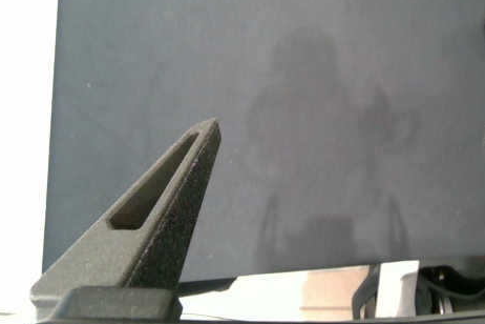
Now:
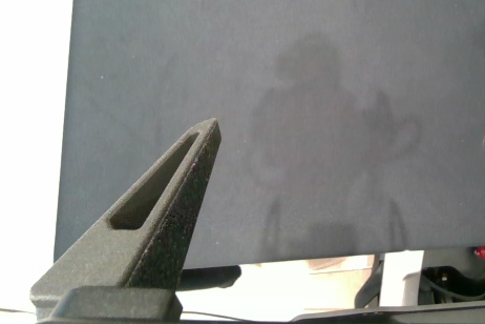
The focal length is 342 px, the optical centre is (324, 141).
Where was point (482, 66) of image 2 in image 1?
[479, 72]
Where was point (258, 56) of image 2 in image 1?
[250, 62]
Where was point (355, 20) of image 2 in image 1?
[349, 25]
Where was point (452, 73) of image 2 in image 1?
[449, 78]
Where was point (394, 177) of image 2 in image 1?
[390, 186]
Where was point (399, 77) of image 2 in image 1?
[395, 83]
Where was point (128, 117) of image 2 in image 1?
[117, 127]
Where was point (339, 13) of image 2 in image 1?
[333, 17]
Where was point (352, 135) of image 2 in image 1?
[347, 143]
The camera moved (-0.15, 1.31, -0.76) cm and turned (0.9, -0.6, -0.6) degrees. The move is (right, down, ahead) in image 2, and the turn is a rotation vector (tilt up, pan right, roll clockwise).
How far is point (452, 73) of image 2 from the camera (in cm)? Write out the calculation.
In image 1: (449, 78)
Lens distortion: small
Without the rotation = (449, 78) rotated by (-0.9, 0.6, 0.6) degrees = (453, 85)
Parallax in y = 85 - 73 = 12 px
Pixels from centre = 85 - 141 = -56 px
Depth = (focal length · move down - pixels from centre · move ahead) / parallax = (342 · 1.31 - (-56) · (-0.76)) / 12 = (448.02 - 42.56) / 12 = 405.46 / 12 = 33.8 cm
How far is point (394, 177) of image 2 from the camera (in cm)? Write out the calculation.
In image 1: (390, 186)
Lens distortion: small
Without the rotation = (390, 186) rotated by (-0.9, 0.6, 0.6) degrees = (393, 192)
Parallax in y = 192 - 177 = 15 px
Pixels from centre = 192 - 141 = 51 px
Depth = (focal length · move down - pixels from centre · move ahead) / parallax = (342 · 1.31 - 51 · (-0.76)) / 15 = (448.02 - (-38.76)) / 15 = 486.78 / 15 = 32.5 cm
